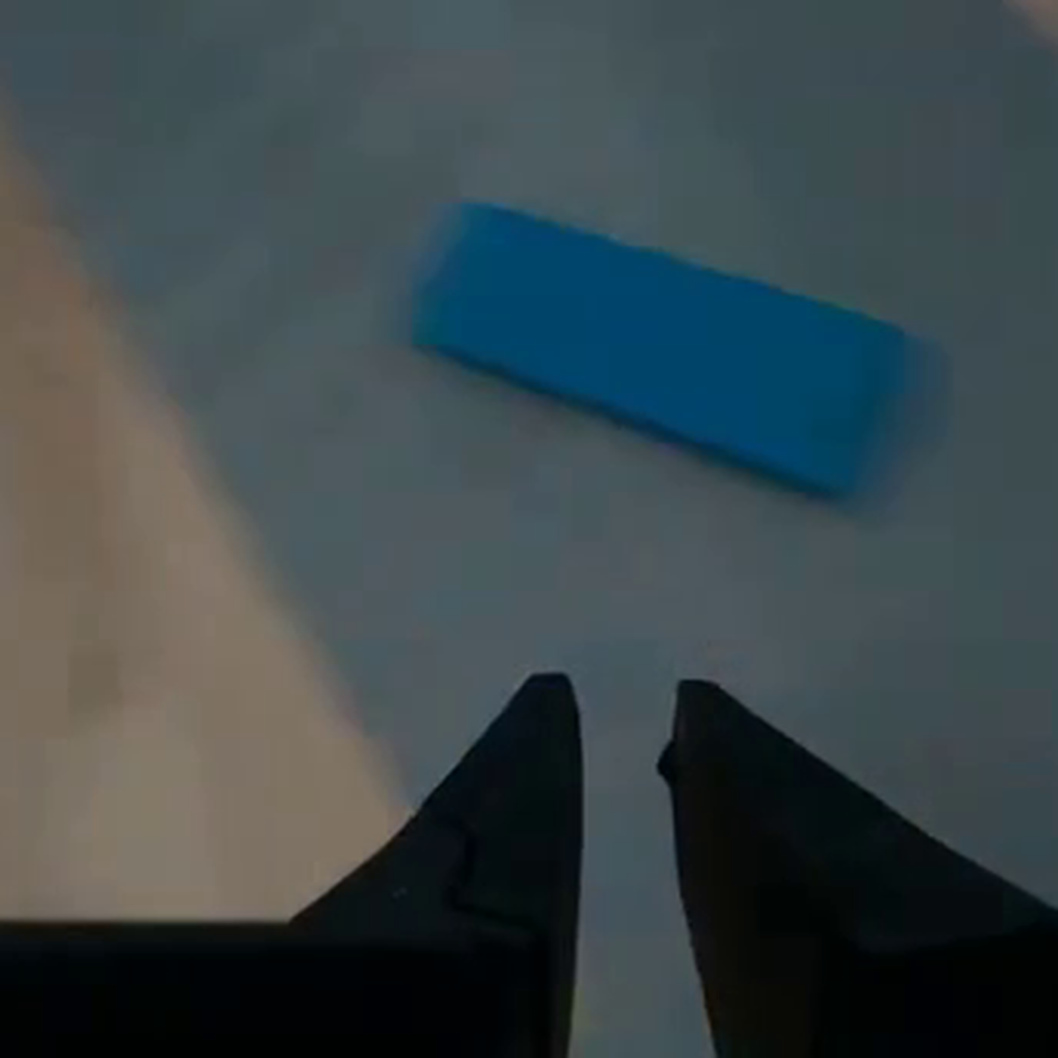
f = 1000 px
<question>What is the longest measurement of the blue block at x=727, y=364?</question>
<answer>9.4cm</answer>
<question>1cm of clearance, enough for the blue block at x=727, y=364?</question>
<answer>No</answer>
<question>Guess how far the blue block at x=727, y=364 is from the lens.</question>
<answer>18.0cm</answer>
